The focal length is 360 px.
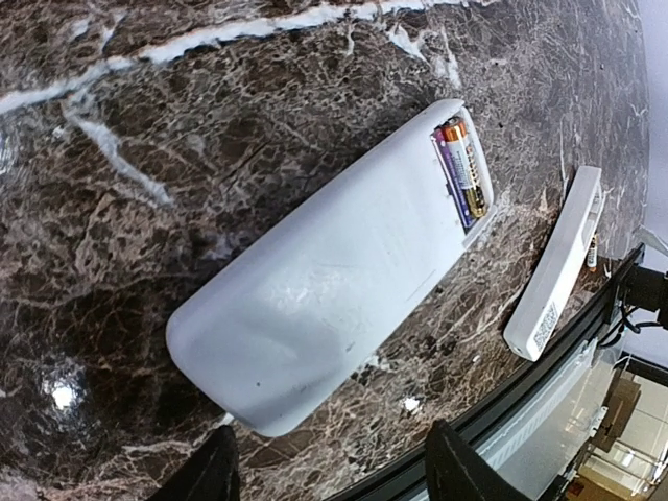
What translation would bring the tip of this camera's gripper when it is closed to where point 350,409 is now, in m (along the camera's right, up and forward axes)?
(0.008, -0.014, 0.051)

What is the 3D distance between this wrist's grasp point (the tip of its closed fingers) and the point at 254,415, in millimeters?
24

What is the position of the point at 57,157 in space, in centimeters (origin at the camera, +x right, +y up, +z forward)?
(-6.7, 2.4, 7.0)

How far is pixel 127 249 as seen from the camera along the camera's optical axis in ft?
0.281

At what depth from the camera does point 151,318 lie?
0.305 ft

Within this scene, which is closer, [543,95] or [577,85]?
[543,95]

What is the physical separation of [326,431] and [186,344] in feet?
0.280

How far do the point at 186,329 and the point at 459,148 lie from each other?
10.5cm

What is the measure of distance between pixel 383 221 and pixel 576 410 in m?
0.565

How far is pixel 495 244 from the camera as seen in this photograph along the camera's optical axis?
17.4 centimetres

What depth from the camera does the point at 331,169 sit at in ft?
0.371

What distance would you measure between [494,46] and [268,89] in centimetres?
12.5

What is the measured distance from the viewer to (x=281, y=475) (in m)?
0.132

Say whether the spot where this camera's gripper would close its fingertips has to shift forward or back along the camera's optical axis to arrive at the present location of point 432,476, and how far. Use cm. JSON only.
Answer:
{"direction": "back", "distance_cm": 2.5}

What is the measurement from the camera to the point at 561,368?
0.988 ft

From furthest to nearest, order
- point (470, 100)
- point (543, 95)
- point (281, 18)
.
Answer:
point (543, 95)
point (470, 100)
point (281, 18)

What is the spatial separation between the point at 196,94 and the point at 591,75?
31.7 cm

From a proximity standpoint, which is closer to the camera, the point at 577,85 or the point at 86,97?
the point at 86,97

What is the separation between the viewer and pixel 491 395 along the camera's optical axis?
21.7 cm

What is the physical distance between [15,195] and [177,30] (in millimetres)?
61

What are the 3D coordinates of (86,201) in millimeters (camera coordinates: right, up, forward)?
(-61, 13, 77)

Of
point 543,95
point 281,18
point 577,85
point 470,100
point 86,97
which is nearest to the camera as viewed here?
point 86,97

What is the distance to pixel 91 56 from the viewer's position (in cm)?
6.8

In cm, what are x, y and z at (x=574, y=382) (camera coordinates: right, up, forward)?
(31.4, -16.4, 35.4)

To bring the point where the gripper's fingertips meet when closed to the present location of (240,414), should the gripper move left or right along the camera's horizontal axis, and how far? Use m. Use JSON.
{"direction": "left", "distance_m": 0.027}

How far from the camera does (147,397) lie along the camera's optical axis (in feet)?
0.315

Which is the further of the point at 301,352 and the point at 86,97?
the point at 301,352
